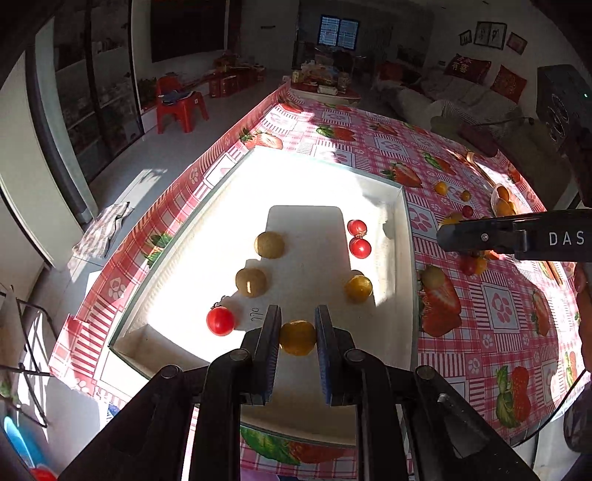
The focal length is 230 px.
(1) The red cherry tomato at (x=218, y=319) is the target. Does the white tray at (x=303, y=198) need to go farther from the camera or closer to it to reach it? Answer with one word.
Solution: Closer.
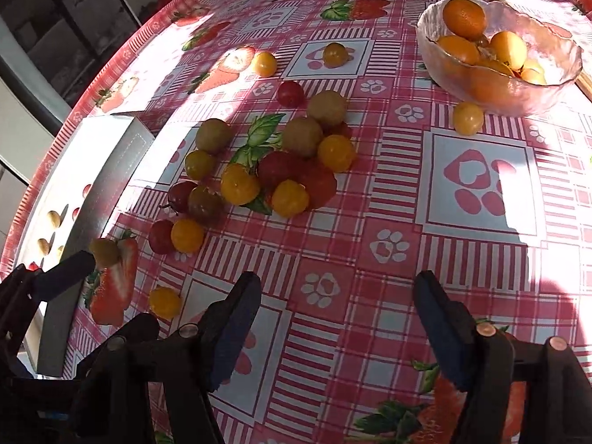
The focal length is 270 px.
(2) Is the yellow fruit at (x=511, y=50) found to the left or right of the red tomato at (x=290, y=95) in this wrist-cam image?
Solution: Right.
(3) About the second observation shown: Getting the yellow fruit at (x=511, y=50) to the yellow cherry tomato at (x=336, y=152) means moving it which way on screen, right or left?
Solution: Left.
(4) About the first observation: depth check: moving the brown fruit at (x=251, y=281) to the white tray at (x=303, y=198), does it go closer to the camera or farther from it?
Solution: Farther.
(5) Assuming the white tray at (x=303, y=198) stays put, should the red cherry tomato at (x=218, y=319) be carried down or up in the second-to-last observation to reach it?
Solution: Up.
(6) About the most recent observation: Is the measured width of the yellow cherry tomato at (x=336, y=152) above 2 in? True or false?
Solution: False.
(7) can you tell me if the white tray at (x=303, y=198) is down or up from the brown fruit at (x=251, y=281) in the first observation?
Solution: Up.
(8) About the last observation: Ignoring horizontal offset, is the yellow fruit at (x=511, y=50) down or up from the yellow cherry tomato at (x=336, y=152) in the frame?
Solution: Up.
